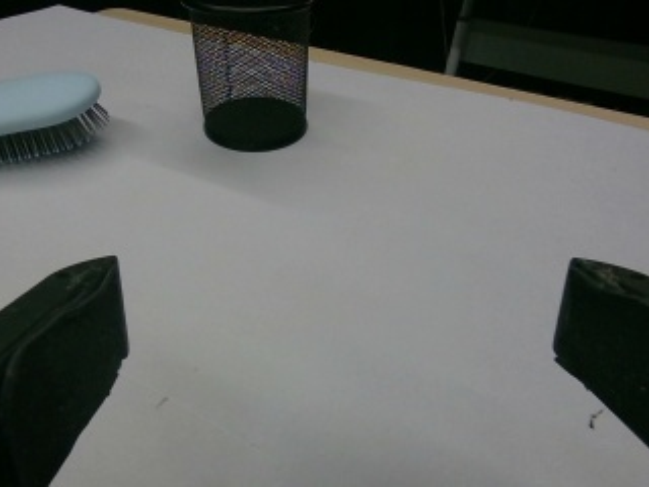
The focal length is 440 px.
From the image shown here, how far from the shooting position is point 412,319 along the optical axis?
0.723ft

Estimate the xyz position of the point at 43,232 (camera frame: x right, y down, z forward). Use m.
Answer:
(-0.166, -0.007, 0.250)

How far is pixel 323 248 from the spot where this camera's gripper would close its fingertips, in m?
0.142

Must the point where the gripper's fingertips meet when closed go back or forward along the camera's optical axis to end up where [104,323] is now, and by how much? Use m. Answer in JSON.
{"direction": "back", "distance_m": 0.039}

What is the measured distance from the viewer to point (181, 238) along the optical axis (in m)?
0.253

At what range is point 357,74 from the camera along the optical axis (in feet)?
1.472

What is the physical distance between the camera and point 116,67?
1.423 ft

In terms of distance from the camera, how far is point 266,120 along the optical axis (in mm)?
316

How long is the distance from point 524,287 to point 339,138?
17.7 centimetres

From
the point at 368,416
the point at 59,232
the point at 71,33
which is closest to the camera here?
the point at 368,416

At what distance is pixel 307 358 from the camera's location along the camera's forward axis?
0.200m

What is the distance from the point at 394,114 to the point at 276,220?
17.3cm

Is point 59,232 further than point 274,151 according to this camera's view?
No

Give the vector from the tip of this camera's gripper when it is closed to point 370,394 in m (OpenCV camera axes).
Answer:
(0.017, 0.058, 0.076)

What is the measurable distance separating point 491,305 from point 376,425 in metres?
0.093

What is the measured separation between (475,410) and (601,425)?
5.0cm

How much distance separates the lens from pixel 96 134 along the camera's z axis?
334mm

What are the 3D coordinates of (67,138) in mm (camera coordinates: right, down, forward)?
(-186, -76, 308)

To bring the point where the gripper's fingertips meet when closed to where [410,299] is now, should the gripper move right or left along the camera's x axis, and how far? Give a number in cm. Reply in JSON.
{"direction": "right", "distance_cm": 4.2}

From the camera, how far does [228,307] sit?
218 mm

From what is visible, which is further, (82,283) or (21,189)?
(21,189)

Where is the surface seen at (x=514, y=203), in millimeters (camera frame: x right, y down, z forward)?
(125, -26, 298)

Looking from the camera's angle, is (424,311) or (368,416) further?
(424,311)

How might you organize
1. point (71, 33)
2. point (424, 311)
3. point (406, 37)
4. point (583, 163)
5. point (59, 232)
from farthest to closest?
point (406, 37) > point (71, 33) > point (583, 163) > point (59, 232) > point (424, 311)

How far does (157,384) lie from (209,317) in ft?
0.132

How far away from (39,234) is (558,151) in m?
0.370

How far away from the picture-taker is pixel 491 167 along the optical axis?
329mm
